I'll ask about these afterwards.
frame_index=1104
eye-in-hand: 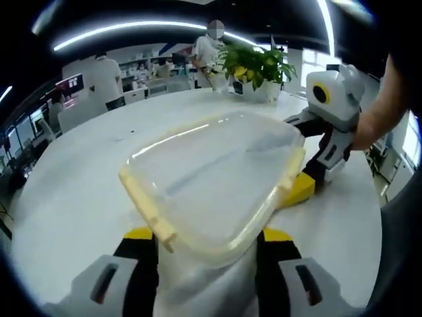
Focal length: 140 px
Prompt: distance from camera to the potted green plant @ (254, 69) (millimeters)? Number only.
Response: 477

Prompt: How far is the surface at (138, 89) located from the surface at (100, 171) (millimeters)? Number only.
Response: 2822

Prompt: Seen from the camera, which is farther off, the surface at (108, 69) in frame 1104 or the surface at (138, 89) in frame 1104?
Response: surface at (138, 89) in frame 1104

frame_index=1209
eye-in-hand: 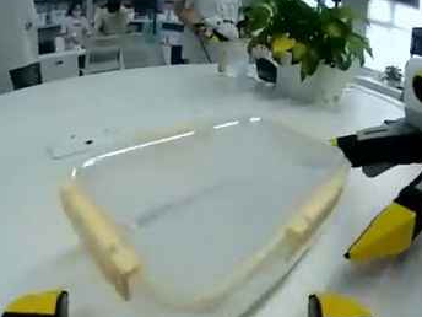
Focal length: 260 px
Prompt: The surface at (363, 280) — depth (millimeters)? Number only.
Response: 158

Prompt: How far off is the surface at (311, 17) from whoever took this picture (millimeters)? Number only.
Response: 542

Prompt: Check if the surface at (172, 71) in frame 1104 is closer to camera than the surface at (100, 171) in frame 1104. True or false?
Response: False.

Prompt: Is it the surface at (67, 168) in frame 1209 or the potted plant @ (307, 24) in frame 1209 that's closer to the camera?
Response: surface at (67, 168) in frame 1209

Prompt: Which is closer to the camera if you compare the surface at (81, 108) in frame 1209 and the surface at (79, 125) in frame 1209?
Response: surface at (79, 125) in frame 1209

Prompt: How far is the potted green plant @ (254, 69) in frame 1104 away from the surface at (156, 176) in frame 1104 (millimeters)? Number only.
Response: 585

